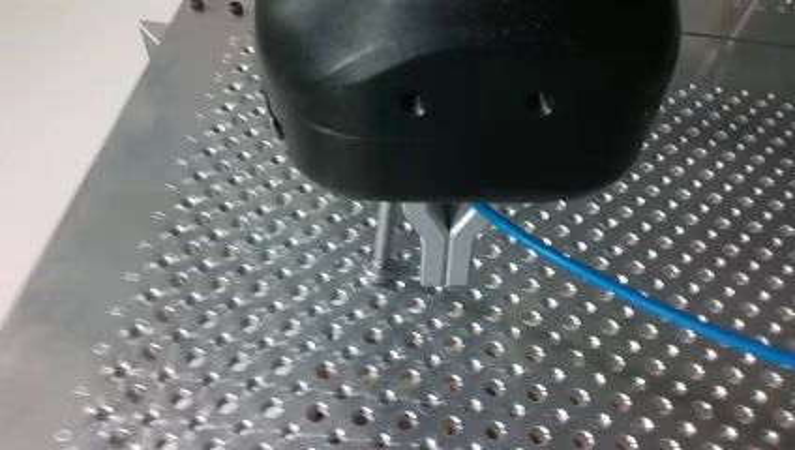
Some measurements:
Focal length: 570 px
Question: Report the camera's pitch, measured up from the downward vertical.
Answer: roughly 38 deg

